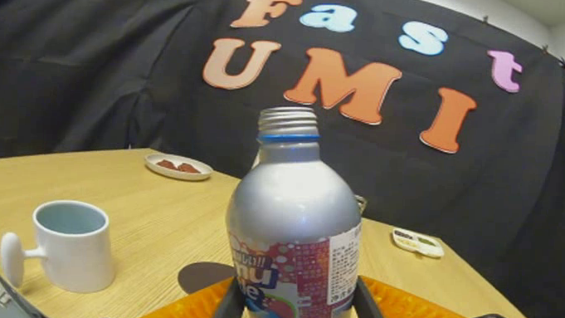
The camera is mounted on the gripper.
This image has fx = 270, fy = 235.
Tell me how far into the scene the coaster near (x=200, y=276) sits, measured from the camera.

30.1 cm

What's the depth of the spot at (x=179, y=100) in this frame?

110.8 cm

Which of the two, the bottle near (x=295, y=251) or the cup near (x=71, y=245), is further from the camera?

the cup

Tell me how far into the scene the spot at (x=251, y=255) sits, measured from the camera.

11.1 cm

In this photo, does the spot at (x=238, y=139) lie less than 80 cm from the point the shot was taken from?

no

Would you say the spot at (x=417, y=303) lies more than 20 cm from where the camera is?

no

